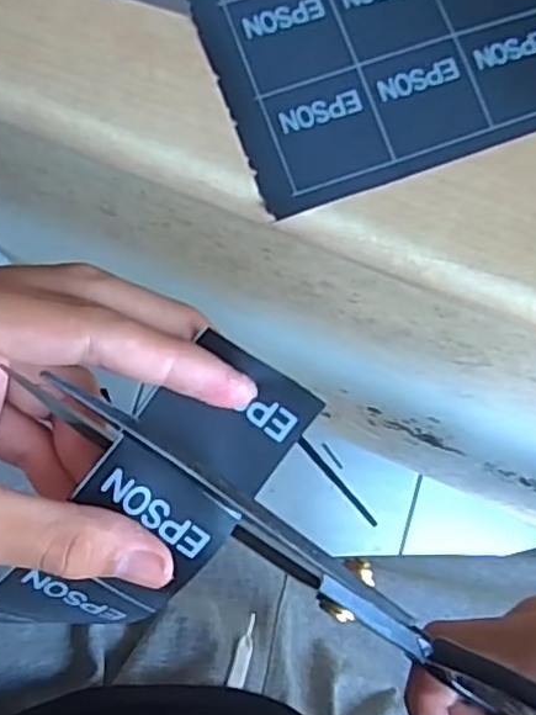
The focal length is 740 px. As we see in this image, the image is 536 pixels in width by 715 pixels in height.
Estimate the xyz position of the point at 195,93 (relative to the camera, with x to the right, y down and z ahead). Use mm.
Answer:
(-28, -99, 288)

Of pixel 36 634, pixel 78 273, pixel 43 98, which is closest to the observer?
pixel 78 273

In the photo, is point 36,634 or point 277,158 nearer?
point 277,158

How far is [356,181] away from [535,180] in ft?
0.223

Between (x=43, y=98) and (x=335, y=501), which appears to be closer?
(x=43, y=98)

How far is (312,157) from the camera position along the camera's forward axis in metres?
0.288

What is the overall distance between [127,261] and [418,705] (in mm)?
349

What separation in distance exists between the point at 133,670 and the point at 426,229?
10.95 inches

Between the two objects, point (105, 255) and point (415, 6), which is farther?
point (105, 255)

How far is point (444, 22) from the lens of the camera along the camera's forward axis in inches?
11.99

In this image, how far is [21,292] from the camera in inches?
6.94

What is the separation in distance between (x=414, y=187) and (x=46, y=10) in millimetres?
155

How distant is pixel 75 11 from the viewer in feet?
0.951

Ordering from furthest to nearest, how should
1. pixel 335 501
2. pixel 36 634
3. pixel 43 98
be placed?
pixel 335 501
pixel 36 634
pixel 43 98

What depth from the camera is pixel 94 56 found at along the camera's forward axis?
287mm

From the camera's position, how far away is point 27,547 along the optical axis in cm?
17.6

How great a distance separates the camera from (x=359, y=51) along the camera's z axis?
0.298 m

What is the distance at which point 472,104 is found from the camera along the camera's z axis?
0.299 m

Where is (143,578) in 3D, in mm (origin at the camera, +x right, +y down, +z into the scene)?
(-33, 58, 188)

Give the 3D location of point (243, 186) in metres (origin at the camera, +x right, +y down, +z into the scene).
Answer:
(-0.010, -0.063, 0.284)

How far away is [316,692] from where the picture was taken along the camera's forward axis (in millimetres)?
415

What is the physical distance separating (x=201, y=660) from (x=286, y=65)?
0.986 ft

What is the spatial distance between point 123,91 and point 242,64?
4.6cm
